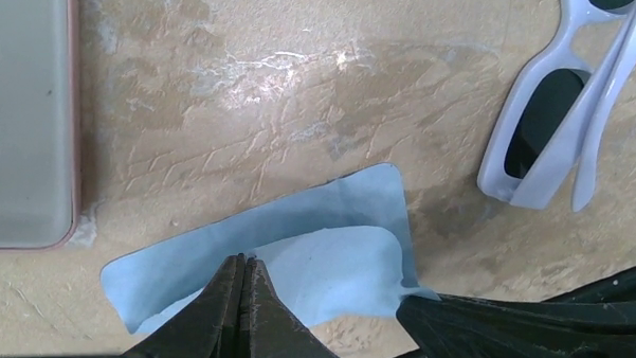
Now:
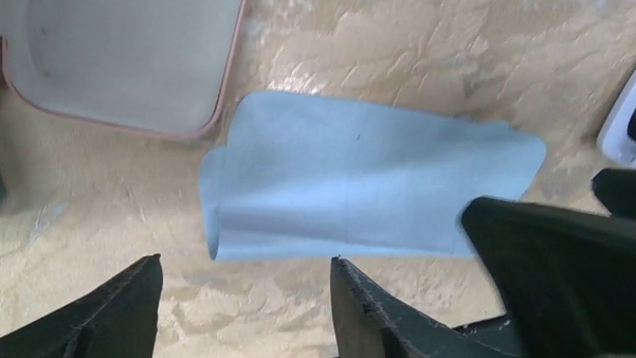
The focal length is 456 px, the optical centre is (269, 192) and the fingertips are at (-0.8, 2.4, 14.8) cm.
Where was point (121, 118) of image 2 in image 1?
out of view
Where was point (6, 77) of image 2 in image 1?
out of view
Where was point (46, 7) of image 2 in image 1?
out of view
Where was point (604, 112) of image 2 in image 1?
[481, 153]
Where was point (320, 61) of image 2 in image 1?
[175, 154]
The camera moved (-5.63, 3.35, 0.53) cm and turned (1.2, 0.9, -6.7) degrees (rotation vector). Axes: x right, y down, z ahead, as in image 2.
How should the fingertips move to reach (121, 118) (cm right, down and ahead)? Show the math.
Match in image 1: out of view, so can't triangulate
Depth ≈ 15.6 cm
Right of the camera = (x - centre x) × depth / focal length = (121 - 269) × 15.6 / 456 = -5.1 cm
Down from the camera = (y - centre y) × depth / focal length = (118 - 192) × 15.6 / 456 = -2.5 cm
Offset = (right, down, depth) - fingertips = (-5.1, -2.5, 15.6) - (-0.8, 2.4, 14.8) = (-4.3, -4.9, 0.8) cm
Between the fingers? no
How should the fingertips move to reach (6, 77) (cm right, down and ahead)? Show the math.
Match in image 1: out of view, so can't triangulate
Depth ≈ 14.2 cm
Right of the camera = (x - centre x) × depth / focal length = (6 - 269) × 14.2 / 456 = -8.2 cm
Down from the camera = (y - centre y) × depth / focal length = (77 - 192) × 14.2 / 456 = -3.6 cm
Offset = (right, down, depth) - fingertips = (-8.2, -3.6, 14.2) - (-0.8, 2.4, 14.8) = (-7.4, -6.0, -0.6) cm
Between the fingers? no
